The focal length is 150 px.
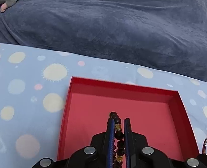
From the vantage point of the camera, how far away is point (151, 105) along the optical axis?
32.6 cm

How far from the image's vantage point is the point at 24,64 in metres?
0.349

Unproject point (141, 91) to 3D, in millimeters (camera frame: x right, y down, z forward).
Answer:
(82, 17, 308)

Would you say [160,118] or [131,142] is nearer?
[131,142]

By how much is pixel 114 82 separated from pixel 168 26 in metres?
0.818

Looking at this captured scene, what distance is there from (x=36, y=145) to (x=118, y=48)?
678mm

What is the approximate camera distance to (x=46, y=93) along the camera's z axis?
30.1 centimetres

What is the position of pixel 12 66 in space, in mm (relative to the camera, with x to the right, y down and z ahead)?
(-246, -46, 335)

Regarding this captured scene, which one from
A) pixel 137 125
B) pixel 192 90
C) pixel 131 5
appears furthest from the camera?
pixel 131 5

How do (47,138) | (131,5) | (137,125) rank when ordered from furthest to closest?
(131,5) > (137,125) > (47,138)

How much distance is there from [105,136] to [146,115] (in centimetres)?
22.9

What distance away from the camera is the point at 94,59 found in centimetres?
41.0

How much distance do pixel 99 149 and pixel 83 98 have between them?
22.6 centimetres

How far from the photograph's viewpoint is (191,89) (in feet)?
1.320

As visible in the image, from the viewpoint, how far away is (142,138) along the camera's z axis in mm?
93

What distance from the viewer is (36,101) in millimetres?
282

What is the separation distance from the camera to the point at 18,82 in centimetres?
30.5

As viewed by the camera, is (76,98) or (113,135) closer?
(113,135)

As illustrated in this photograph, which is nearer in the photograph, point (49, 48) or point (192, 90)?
point (192, 90)

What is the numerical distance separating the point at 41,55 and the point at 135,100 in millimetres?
283

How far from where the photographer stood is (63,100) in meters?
0.297

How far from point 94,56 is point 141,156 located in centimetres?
79.3

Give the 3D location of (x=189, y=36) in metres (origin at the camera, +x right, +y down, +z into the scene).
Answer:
(0.594, -0.338, 0.850)
